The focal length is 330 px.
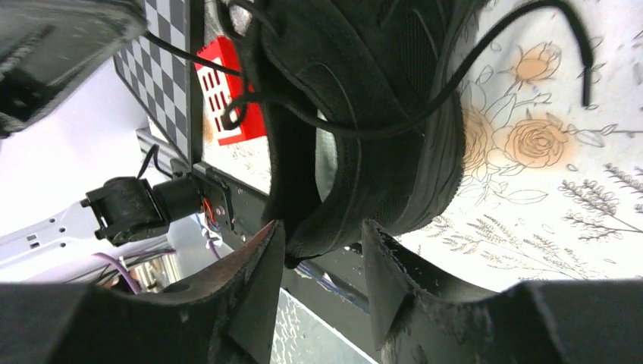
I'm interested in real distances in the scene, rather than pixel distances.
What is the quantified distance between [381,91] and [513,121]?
0.261 ft

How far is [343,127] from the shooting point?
0.478 feet

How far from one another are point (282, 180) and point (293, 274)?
242mm

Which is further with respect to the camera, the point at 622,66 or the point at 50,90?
the point at 50,90

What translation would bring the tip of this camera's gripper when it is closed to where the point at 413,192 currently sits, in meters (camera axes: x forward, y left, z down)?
(0.032, -0.050, -0.015)

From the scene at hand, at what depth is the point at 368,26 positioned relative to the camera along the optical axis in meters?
0.141

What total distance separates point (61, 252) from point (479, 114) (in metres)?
0.476

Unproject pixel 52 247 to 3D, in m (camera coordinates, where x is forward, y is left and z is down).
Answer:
(0.387, 0.324, 0.074)

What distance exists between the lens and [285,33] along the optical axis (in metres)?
0.134

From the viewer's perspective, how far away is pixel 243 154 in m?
0.401

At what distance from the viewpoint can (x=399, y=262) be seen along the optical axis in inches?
3.66

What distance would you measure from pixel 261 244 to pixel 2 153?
729 mm

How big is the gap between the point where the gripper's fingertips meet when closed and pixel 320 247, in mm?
23

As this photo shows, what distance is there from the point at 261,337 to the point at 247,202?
0.347 meters

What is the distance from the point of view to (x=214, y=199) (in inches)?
19.41

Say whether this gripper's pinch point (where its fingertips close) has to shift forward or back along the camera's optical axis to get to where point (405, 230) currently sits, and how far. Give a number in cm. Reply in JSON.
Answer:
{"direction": "forward", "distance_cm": 5.6}

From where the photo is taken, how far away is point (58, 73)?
15.7 centimetres

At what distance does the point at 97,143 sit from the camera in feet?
2.225

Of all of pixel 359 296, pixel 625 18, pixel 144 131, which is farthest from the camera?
pixel 144 131

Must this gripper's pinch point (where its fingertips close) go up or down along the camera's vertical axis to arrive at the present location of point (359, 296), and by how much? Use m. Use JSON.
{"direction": "down", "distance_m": 0.089}

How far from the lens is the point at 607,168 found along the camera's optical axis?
152 millimetres

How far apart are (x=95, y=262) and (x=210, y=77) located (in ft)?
1.808

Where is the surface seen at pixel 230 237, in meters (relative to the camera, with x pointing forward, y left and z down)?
(0.506, 0.146, 0.080)

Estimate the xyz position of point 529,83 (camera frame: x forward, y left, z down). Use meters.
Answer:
(0.163, -0.103, -0.052)

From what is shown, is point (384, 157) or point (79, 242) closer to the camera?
point (384, 157)

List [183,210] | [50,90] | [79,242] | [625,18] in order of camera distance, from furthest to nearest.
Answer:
1. [183,210]
2. [79,242]
3. [50,90]
4. [625,18]

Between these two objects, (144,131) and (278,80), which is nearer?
(278,80)
